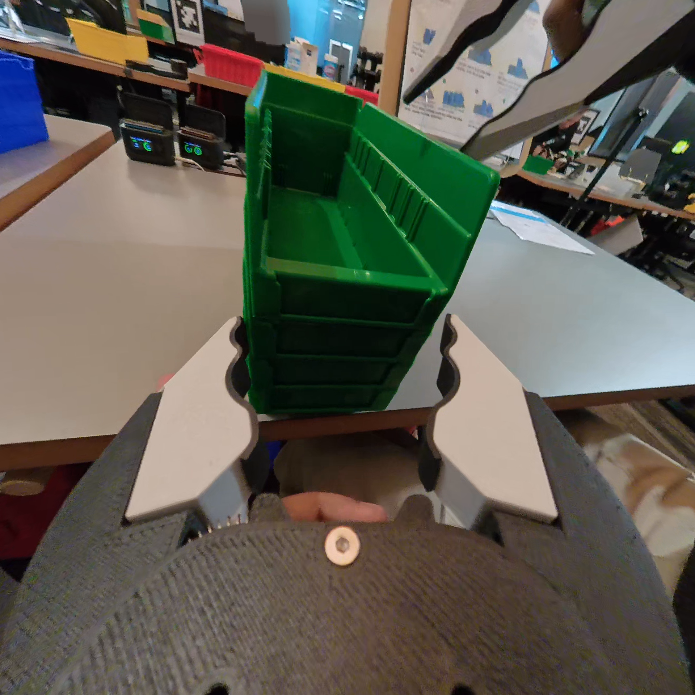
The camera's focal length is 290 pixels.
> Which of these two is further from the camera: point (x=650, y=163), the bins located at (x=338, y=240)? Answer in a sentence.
Of the pair point (x=650, y=163) and the bins located at (x=338, y=240), the one farther out is point (x=650, y=163).
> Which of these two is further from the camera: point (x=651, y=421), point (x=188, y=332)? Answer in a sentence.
Of the pair point (x=651, y=421) and point (x=188, y=332), the one farther out is point (x=651, y=421).
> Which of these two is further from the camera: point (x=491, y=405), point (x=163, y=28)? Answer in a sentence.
Of the pair point (x=491, y=405) and point (x=163, y=28), the one farther out is point (x=163, y=28).
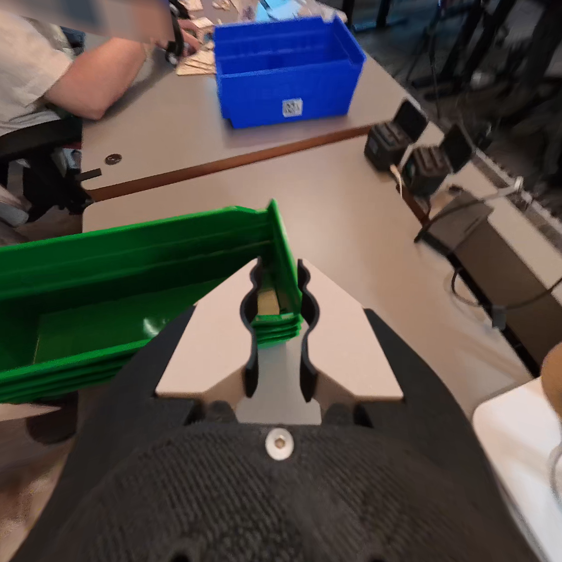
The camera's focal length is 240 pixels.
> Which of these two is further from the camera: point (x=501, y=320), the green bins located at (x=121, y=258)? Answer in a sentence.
Of the pair point (x=501, y=320) and the green bins located at (x=121, y=258), the one farther out is point (x=501, y=320).
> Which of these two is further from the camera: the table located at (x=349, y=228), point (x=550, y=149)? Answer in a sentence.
Of the pair the table located at (x=349, y=228) and point (x=550, y=149), the one farther out is point (x=550, y=149).
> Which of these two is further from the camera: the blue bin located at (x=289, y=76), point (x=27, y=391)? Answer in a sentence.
Of the pair the blue bin located at (x=289, y=76) and point (x=27, y=391), the one farther out is the blue bin located at (x=289, y=76).
